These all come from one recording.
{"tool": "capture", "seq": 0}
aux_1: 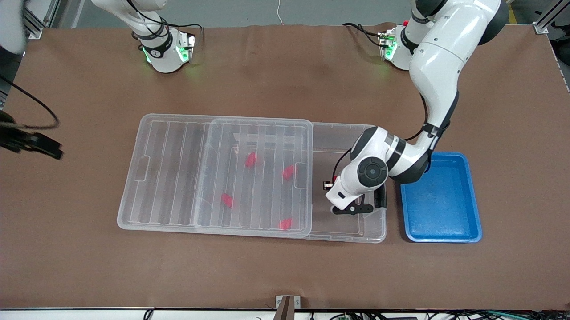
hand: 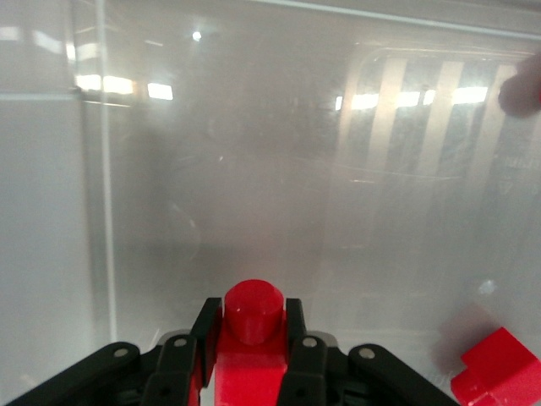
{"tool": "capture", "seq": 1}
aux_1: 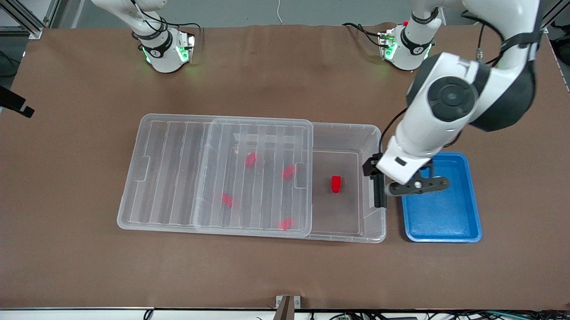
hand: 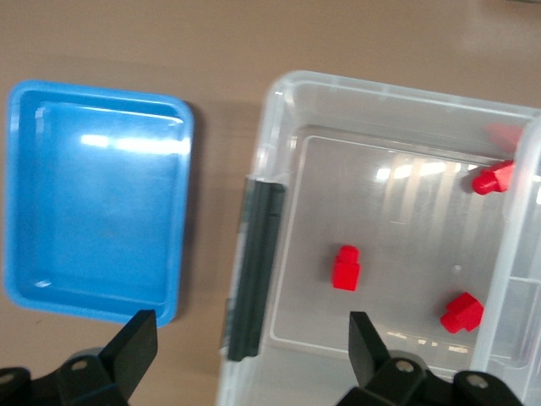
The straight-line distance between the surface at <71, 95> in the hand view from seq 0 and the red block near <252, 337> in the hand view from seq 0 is 0.148 meters.
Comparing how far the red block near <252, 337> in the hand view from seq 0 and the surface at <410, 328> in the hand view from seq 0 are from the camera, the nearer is the red block near <252, 337> in the hand view from seq 0.
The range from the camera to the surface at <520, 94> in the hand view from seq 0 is 0.179 meters.
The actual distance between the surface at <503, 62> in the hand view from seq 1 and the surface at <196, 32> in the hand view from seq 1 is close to 0.409 meters.
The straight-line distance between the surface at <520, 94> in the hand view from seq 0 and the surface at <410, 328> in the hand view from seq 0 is 0.155 meters.
